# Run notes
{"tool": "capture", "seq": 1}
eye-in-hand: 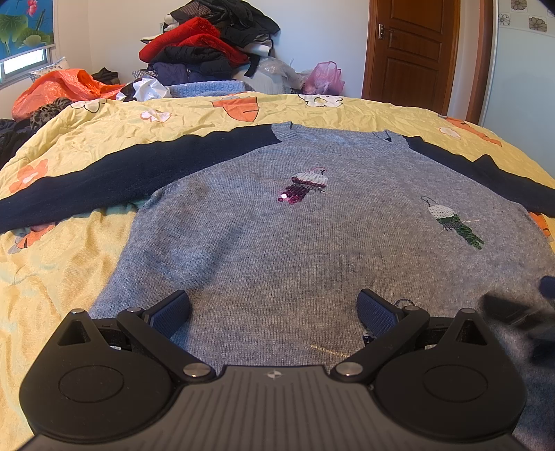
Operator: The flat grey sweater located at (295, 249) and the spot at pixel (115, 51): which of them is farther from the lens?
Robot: The spot at pixel (115, 51)
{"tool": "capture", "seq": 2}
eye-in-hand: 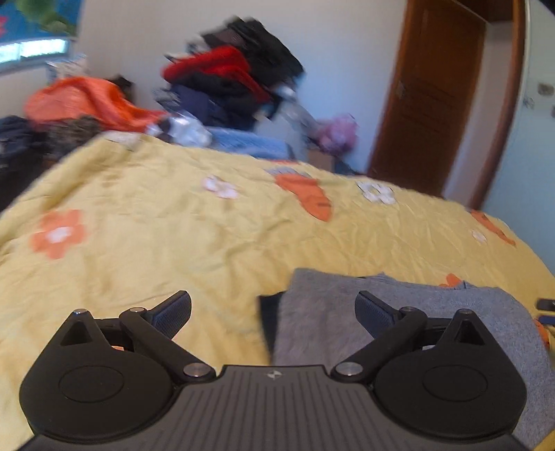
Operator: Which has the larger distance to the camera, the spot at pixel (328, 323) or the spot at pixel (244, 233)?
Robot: The spot at pixel (244, 233)
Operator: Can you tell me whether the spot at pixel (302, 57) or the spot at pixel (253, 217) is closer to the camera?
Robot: The spot at pixel (253, 217)
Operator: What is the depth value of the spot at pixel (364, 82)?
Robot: 183.9cm
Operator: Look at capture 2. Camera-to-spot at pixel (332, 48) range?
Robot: 170.4cm
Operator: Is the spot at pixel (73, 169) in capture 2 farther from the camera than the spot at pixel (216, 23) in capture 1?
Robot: Nope
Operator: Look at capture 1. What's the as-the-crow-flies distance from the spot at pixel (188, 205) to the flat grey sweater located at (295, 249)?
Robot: 9.3cm
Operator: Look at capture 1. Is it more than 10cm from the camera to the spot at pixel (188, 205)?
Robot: Yep
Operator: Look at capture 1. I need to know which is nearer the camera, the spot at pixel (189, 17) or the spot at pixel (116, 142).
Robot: The spot at pixel (116, 142)
